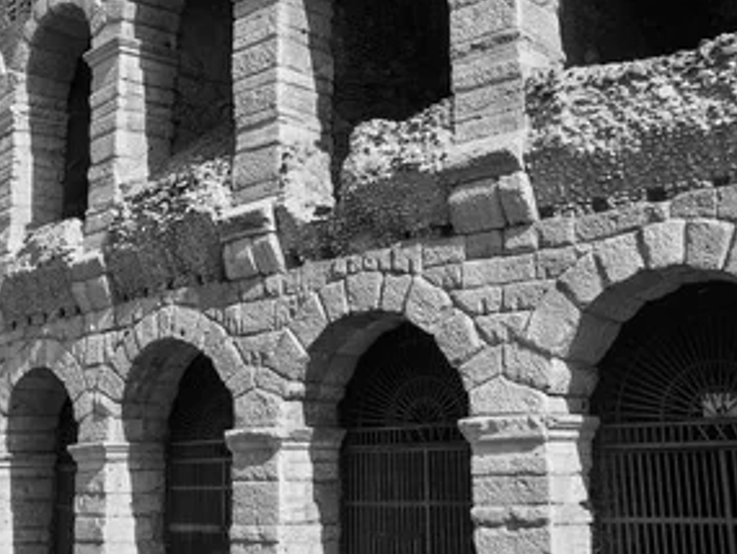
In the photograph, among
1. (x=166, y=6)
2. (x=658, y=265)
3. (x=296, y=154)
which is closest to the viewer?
(x=658, y=265)

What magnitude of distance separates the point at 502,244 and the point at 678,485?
207 cm

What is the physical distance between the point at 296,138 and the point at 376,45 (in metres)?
2.19

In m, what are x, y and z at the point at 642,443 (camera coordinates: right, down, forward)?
(1.95, 1.17, 8.76)

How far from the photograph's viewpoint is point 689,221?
787 centimetres

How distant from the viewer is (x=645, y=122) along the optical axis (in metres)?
8.04

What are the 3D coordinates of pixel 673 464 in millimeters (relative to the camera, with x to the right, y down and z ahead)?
(2143, 1305, 8672)

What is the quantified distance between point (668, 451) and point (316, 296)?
3012mm

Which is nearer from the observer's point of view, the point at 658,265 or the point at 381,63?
the point at 658,265

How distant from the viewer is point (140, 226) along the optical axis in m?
11.4

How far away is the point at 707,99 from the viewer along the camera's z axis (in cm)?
785

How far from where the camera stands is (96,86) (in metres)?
12.7

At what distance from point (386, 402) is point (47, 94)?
656 centimetres

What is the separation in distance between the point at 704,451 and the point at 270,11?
5233mm

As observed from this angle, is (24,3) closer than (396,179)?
No

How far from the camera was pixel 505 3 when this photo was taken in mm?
8937

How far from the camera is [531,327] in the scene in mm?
8547

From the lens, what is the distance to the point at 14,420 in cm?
1352

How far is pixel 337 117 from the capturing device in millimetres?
11512

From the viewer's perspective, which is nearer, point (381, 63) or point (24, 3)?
point (381, 63)

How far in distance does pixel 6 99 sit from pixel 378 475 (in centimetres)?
718

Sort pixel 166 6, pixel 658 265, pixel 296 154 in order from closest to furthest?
pixel 658 265, pixel 296 154, pixel 166 6

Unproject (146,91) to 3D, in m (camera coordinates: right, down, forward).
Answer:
(-2.35, -1.95, 12.55)
